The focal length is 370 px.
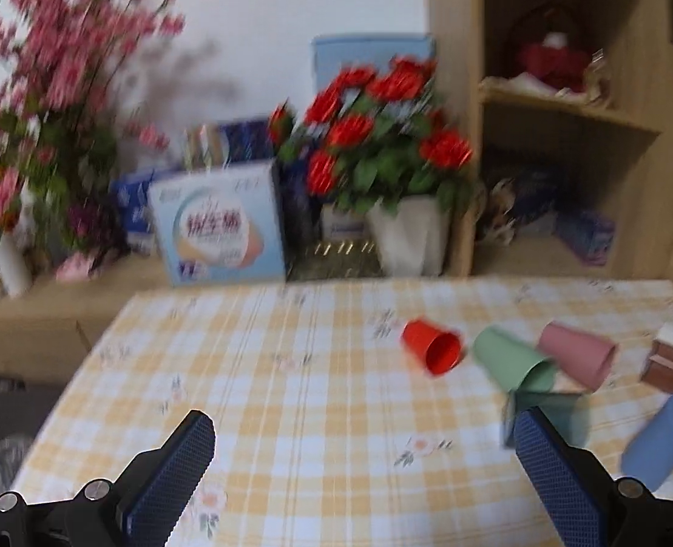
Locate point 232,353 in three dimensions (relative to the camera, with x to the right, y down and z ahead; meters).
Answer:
(-0.160, 0.118, 0.545)

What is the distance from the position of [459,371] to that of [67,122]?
1.082 m

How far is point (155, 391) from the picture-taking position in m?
0.474

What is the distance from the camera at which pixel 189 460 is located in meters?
0.089

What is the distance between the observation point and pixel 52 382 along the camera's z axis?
0.853 metres

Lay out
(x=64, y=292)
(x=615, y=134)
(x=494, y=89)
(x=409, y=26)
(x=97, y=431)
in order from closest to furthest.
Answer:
1. (x=97, y=431)
2. (x=494, y=89)
3. (x=615, y=134)
4. (x=409, y=26)
5. (x=64, y=292)

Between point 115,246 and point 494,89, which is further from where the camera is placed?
point 115,246

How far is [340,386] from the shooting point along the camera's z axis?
470 millimetres

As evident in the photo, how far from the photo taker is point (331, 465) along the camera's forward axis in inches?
14.28

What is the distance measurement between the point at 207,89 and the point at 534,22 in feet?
2.775

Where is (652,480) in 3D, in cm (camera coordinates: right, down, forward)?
(33.7, 21.6, 24.3)

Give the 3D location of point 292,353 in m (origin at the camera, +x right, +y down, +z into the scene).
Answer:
(-0.066, 0.115, 0.537)

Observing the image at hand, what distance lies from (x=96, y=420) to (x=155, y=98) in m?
0.858

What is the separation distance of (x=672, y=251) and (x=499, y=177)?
47.0cm

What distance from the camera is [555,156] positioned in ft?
2.873

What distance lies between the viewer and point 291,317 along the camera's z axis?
2.032 feet

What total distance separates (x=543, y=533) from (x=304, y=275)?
2.136 ft

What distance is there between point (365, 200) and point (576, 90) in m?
0.567

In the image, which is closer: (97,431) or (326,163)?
(97,431)

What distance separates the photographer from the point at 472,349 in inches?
18.77

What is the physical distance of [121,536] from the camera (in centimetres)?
5.4

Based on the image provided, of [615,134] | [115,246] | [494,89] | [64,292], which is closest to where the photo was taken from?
[494,89]

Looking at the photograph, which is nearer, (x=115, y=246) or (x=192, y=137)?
(x=192, y=137)
